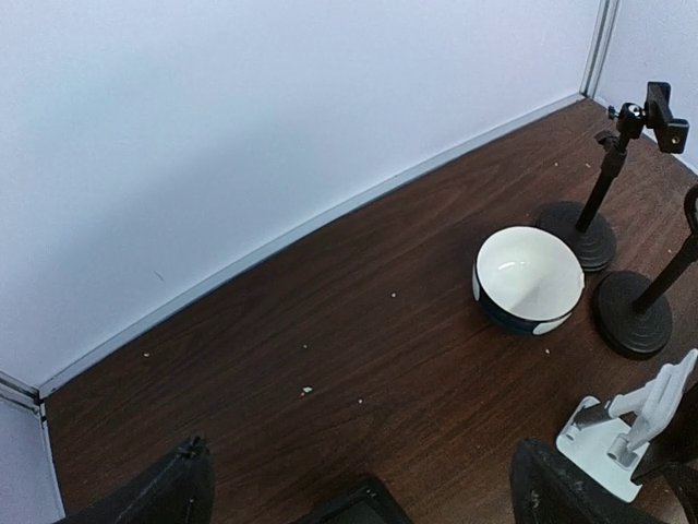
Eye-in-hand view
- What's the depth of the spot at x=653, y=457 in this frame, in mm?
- Around 160 mm.
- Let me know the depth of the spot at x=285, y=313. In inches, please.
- Somewhere near 16.0 in.
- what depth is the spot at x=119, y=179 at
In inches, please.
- Somewhere near 12.1 in.
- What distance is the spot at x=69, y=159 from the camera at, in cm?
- That's 26.1 cm.
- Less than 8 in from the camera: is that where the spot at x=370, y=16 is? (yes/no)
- no
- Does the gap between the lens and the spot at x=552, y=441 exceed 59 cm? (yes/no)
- no
